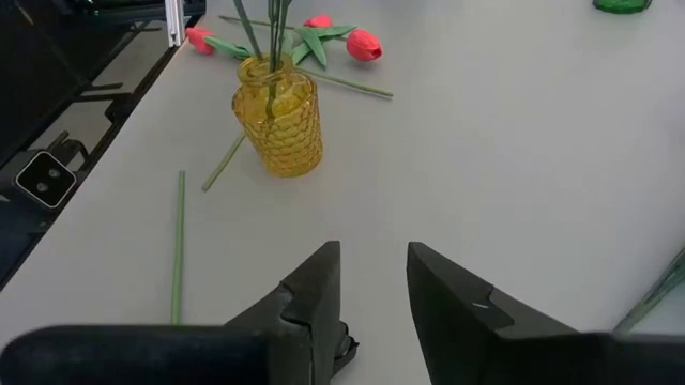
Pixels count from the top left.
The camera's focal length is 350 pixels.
The z-distance from the camera to the yellow vase is 272 mm.
A gripper closing on the yellow vase needs an opening of about 65 mm.
